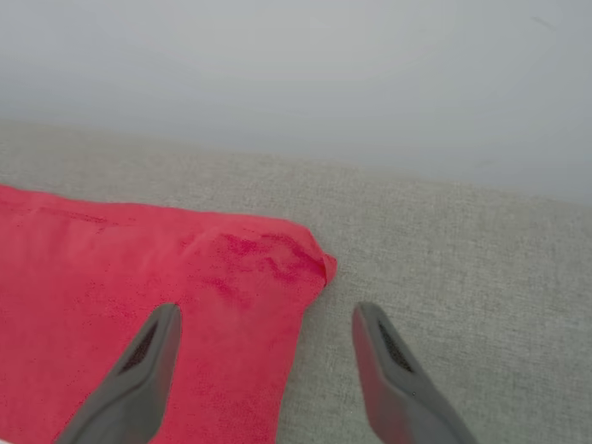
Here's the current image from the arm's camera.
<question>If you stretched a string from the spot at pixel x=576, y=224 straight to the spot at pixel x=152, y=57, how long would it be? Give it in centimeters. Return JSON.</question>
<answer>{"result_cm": 35.7}</answer>
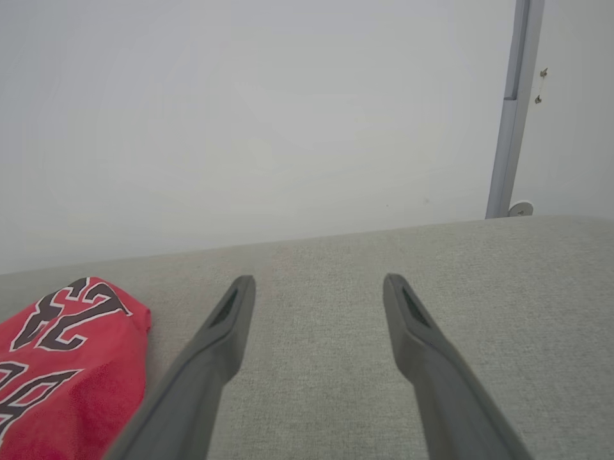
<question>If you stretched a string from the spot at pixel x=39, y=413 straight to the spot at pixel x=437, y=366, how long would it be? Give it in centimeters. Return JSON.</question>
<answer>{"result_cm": 23.6}</answer>
